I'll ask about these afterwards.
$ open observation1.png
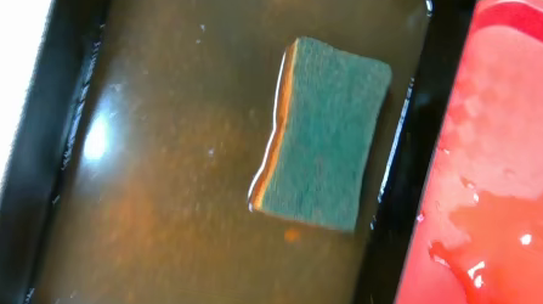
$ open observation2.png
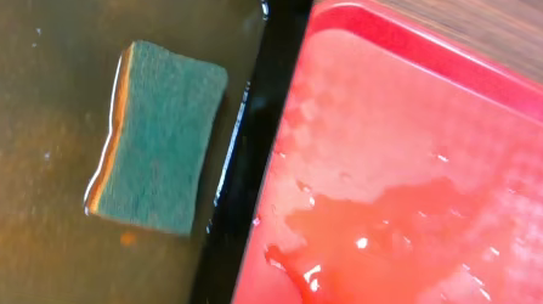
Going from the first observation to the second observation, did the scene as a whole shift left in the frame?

yes

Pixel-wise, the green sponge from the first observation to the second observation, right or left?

left

